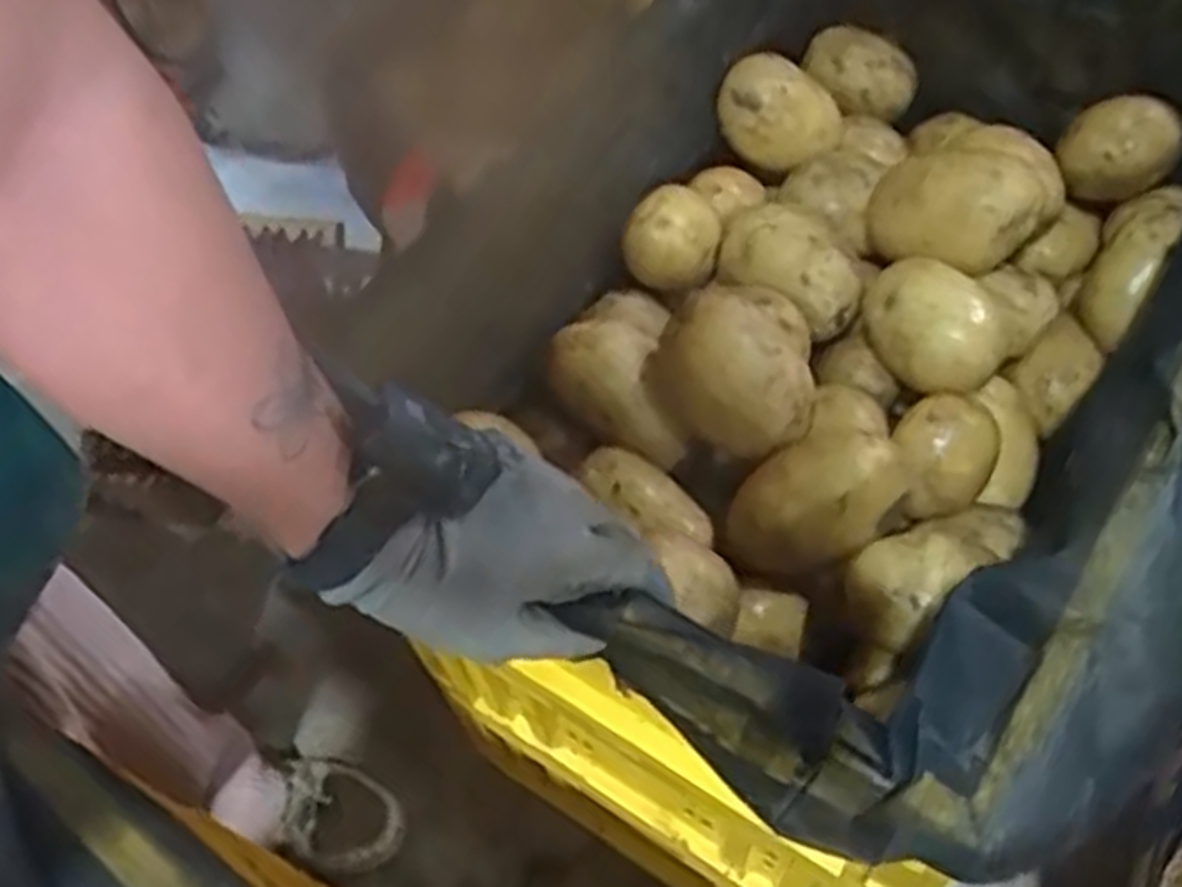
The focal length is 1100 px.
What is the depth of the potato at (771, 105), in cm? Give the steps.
Edge pixels: (716, 112), (841, 112)
True size ≈ 9.2 cm
Size in the image = 841 - 716 = 125 px
Depth = focal length × true size / size in the image = 1100 × 9.2 / 125 = 81.0 cm
